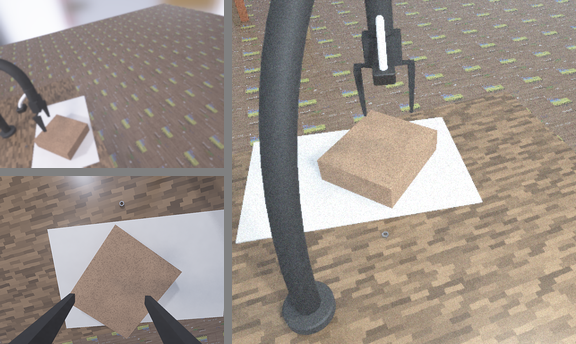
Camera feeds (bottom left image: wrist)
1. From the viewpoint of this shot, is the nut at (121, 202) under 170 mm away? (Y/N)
N
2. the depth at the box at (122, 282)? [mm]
Looks like 238 mm.
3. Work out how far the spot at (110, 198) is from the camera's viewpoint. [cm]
I'd estimate 27.3 cm.
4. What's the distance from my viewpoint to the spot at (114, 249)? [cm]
I'd say 22.6 cm.
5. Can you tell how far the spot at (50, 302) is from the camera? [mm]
Its depth is about 324 mm.
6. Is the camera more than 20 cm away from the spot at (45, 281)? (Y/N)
Y
